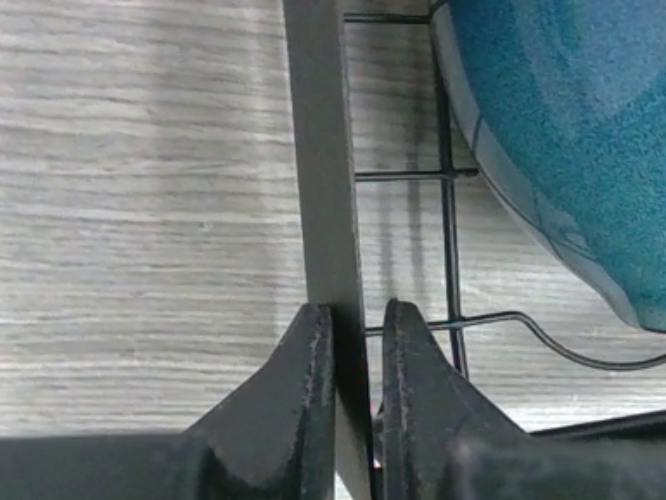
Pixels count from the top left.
> Depth to pixel (417, 317), please.
A: 137 mm B: 283 mm C: 587 mm D: 66 mm
A
> Depth to pixel (49, 426), please.
A: 181 mm B: 110 mm
A
> Depth to pixel (429, 196), please.
A: 323 mm B: 197 mm
B
> Depth to pixel (89, 144), please.
A: 179 mm B: 109 mm
A
> Depth to pixel (206, 94), please.
A: 405 mm B: 184 mm C: 273 mm D: 601 mm
B
